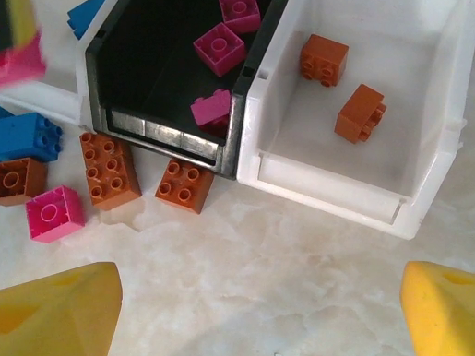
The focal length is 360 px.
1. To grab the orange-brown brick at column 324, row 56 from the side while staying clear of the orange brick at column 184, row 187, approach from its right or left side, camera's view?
right
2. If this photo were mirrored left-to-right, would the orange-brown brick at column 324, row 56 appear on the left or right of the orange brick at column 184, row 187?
left
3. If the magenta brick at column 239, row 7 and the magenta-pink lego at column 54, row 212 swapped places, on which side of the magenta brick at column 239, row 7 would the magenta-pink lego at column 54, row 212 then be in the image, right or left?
right
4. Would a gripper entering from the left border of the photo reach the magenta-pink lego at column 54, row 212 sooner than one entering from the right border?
yes
